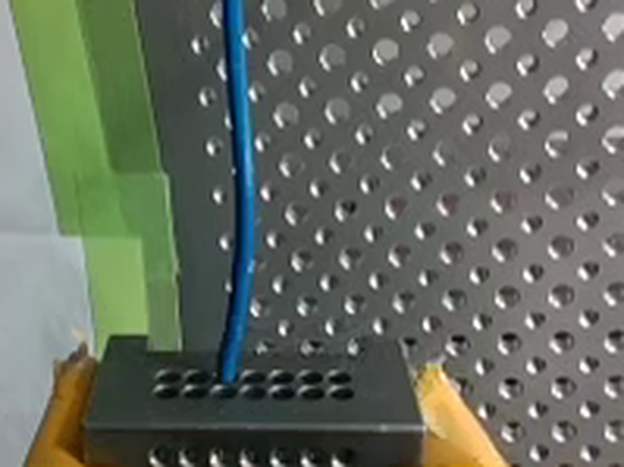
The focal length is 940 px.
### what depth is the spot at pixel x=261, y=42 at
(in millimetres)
Depth: 361 mm.

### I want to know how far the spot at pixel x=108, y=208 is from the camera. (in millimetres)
It's 391 mm away.

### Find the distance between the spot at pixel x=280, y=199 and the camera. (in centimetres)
It's about 38.0 cm away.

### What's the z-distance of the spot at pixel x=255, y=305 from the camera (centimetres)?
39.8 cm.

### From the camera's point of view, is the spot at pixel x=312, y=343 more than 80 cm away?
No.

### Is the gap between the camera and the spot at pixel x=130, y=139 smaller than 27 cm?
No.

